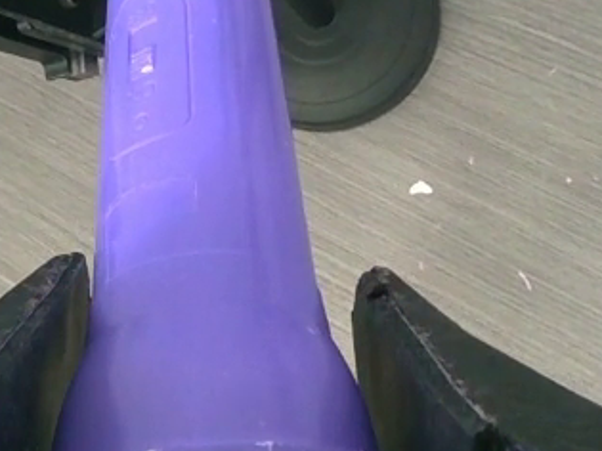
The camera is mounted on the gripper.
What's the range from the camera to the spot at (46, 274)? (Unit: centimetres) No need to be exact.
13 centimetres or so.

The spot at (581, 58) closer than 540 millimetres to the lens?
yes

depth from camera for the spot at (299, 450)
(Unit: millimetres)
Somewhere near 94 millimetres.

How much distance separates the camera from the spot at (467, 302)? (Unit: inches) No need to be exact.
Looks like 16 inches.

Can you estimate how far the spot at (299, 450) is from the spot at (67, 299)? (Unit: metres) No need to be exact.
My estimate is 0.06 metres.

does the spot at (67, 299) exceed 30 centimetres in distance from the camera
no

